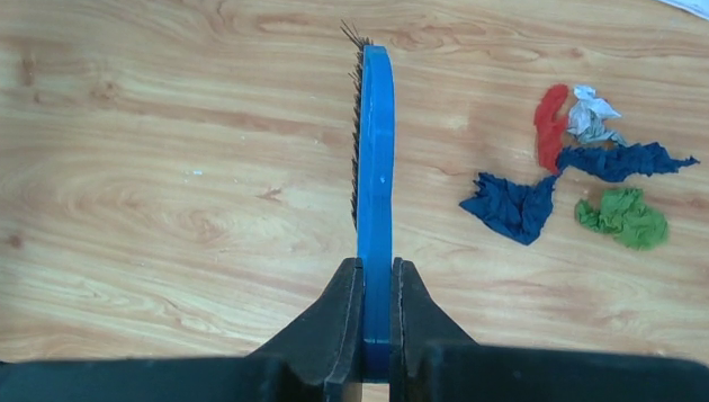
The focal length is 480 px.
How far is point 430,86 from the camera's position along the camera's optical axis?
1.402 ft

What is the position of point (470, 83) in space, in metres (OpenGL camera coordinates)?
(0.102, 0.102, -0.422)

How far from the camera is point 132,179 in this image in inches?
18.33

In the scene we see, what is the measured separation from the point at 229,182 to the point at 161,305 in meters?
0.13

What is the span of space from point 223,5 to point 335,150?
0.585 feet

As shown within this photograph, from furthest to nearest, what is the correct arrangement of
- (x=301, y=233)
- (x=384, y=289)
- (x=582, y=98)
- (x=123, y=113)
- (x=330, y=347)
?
(x=123, y=113)
(x=301, y=233)
(x=582, y=98)
(x=384, y=289)
(x=330, y=347)

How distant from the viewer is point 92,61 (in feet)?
1.58

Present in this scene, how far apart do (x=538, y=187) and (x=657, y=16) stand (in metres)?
0.18

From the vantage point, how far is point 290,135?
0.44m

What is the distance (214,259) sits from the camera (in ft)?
1.46

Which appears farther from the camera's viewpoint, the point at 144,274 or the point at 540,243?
the point at 144,274

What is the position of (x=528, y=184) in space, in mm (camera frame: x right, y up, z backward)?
(149, 14, -406)

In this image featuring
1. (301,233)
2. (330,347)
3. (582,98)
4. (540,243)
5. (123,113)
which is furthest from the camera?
(123,113)

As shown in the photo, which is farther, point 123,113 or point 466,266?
point 123,113

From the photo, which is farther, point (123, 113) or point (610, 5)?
point (123, 113)

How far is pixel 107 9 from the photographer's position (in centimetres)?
48.5

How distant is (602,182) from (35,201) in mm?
527

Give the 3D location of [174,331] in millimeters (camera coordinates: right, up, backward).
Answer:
(-165, -121, -446)

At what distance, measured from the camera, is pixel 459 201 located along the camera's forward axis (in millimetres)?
415

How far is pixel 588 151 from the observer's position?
0.38m

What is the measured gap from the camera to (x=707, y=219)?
1.250ft

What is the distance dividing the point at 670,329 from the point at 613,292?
53mm

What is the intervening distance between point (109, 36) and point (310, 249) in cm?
28.8
